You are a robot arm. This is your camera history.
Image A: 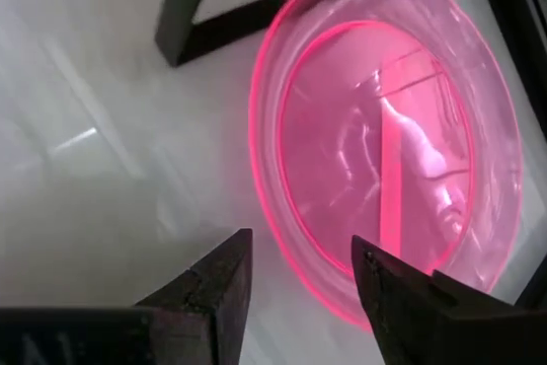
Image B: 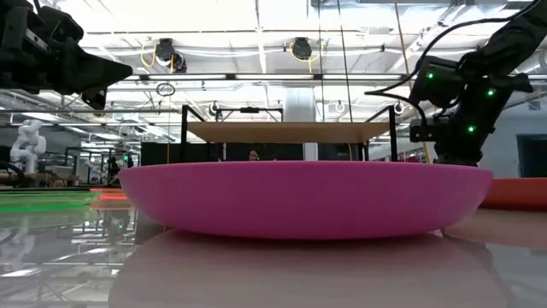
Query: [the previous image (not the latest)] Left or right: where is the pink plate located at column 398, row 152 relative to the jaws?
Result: right
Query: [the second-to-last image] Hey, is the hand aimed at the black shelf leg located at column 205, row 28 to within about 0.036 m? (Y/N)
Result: N
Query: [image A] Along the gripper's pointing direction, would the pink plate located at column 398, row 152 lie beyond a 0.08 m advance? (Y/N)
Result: N
